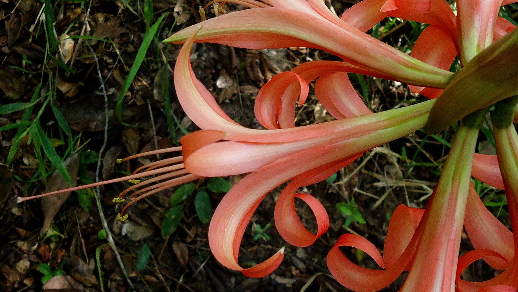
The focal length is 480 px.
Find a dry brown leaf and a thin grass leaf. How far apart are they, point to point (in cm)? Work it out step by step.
Dry brown leaf: pixel (57, 185), depth ≈ 25.2 cm
Thin grass leaf: pixel (136, 67), depth ≈ 21.5 cm
Offset in the image plane ≈ 7.6 cm
Depth offset = 25.2 - 21.5 = 3.7 cm
Total distance = √(offset in the image plane² + depth offset²) = √(7.6² + 3.7²) = 8.5 cm
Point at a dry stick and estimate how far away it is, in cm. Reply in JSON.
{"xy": [97, 177], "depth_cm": 25.5}
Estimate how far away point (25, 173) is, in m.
0.26
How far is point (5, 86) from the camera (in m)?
0.25
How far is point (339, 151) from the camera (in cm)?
13.7
